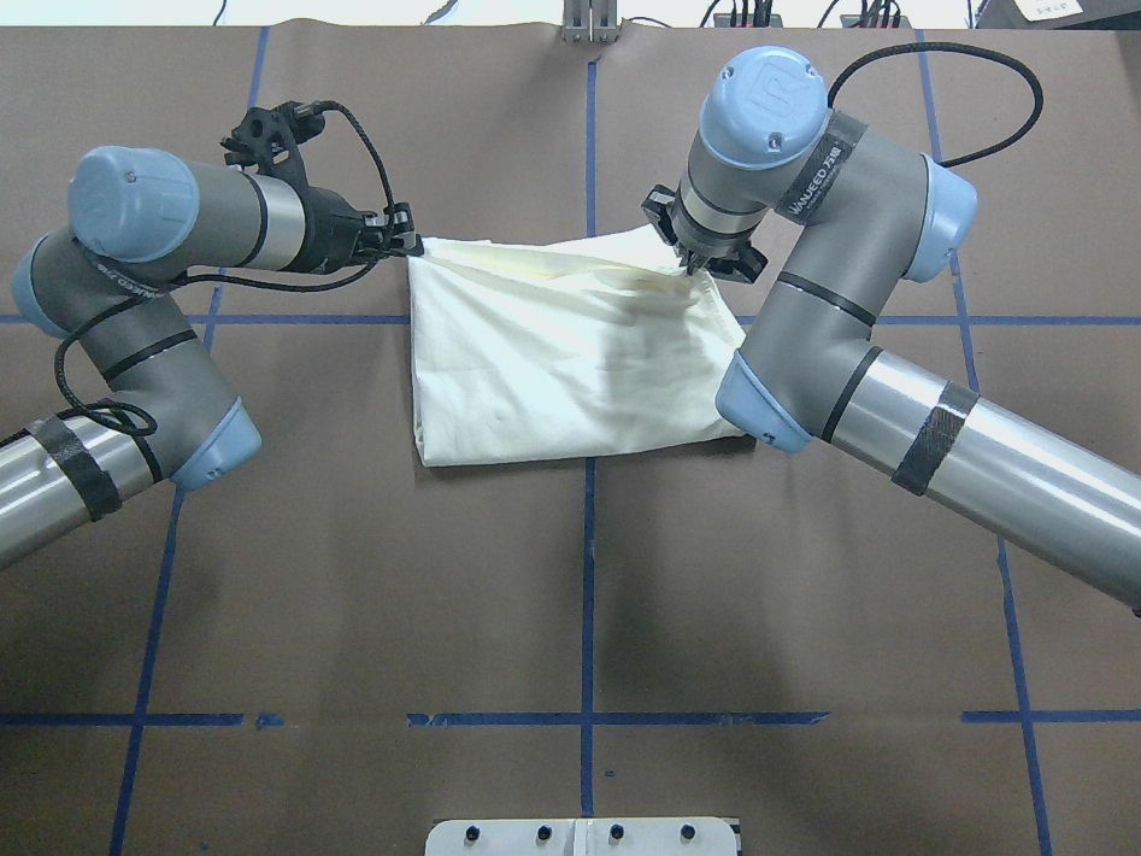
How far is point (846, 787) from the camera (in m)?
0.738
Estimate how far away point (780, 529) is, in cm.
82.1
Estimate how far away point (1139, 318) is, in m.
0.904
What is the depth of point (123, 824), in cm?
72.0
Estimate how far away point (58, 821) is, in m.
0.718
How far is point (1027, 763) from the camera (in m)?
0.747
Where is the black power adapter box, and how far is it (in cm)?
(1000, 9), 112.2 cm
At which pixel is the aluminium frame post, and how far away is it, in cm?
(589, 15), 99.5 cm
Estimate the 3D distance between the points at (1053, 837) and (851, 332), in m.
0.501
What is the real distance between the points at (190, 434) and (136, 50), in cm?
64.7
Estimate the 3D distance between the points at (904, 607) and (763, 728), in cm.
17.6
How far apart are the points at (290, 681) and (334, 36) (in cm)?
75.3
